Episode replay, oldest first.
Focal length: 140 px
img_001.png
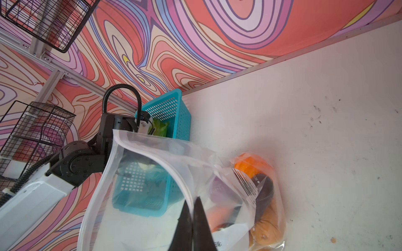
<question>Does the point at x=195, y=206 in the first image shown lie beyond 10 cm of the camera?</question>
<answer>nope</answer>
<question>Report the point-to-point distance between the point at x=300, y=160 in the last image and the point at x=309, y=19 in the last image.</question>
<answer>31.4 cm or so.</answer>
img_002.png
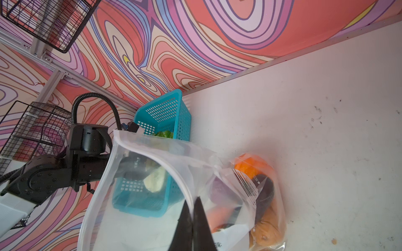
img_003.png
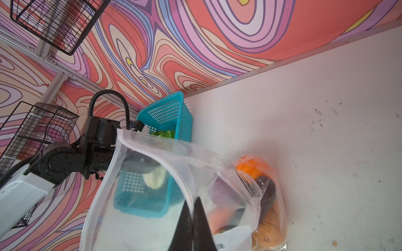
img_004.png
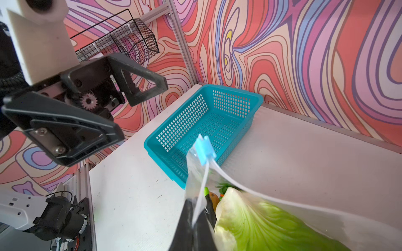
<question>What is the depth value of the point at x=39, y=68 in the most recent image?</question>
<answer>It's 12.9 cm away.</answer>
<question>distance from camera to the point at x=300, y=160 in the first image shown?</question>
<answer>Estimated at 29.0 cm.</answer>
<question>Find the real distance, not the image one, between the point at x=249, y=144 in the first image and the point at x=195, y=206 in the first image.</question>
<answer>About 31.8 cm apart.</answer>
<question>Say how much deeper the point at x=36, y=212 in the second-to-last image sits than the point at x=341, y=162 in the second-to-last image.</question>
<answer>by 28.9 cm</answer>
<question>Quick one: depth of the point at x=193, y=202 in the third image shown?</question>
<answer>Roughly 8.4 cm from the viewpoint.</answer>
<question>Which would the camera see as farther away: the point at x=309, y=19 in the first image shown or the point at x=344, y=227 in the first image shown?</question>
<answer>the point at x=309, y=19 in the first image shown</answer>
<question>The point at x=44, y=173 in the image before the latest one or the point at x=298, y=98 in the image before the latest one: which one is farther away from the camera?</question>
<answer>It's the point at x=298, y=98 in the image before the latest one.</answer>
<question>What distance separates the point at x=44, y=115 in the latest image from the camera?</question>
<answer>The point at x=44, y=115 in the latest image sits about 10.1 cm away.</answer>
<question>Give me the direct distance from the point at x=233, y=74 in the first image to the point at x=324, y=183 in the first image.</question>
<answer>Somewhere around 38.3 cm.</answer>
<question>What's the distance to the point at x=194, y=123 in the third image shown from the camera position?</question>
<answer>It's 52.8 cm away.</answer>
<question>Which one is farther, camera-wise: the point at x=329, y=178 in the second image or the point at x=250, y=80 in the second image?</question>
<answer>The more distant is the point at x=250, y=80 in the second image.</answer>
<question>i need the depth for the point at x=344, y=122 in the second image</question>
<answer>The point at x=344, y=122 in the second image sits about 27.2 cm away.</answer>
